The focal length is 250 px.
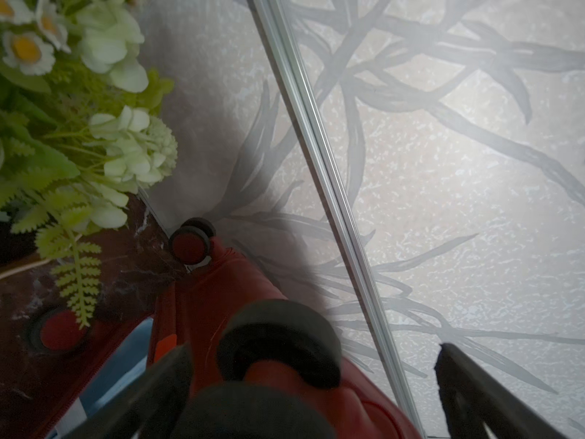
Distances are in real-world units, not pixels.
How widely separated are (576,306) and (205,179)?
73.3 centimetres

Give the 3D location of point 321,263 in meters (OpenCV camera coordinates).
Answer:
(0.064, 0.088, 0.523)

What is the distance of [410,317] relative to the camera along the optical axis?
0.526 meters

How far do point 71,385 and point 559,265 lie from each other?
0.726 metres

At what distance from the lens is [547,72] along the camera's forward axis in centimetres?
28.4

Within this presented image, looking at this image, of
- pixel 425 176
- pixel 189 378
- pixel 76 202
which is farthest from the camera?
pixel 425 176

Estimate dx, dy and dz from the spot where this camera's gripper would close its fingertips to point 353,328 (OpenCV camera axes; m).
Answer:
(0.142, 0.199, 0.496)

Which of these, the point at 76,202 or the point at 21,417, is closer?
the point at 76,202

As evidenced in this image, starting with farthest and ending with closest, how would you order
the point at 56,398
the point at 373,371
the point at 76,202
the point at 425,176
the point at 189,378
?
the point at 373,371
the point at 425,176
the point at 56,398
the point at 76,202
the point at 189,378

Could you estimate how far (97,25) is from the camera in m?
0.170

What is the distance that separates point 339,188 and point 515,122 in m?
0.260

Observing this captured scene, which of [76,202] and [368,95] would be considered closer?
[76,202]

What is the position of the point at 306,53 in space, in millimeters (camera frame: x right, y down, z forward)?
(21, -221, 350)

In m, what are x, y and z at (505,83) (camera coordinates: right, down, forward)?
(0.282, -0.169, 0.301)

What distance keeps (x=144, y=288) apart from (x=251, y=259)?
0.673 feet

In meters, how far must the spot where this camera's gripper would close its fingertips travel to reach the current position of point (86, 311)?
0.151

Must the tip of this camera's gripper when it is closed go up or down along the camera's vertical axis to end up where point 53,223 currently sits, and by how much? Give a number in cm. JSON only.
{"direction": "up", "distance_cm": 4.8}

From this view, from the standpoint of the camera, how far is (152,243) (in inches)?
20.64

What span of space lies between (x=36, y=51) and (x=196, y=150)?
334 mm

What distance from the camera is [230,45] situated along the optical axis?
373 millimetres

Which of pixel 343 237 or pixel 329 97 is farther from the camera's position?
pixel 343 237

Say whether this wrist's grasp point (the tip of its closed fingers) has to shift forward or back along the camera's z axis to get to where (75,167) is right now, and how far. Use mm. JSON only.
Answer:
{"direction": "forward", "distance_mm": 76}

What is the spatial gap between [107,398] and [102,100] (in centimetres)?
39.5

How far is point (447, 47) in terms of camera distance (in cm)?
30.1

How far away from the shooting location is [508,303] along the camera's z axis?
445 millimetres

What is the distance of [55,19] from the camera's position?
0.139 metres

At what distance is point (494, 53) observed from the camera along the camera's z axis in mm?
291
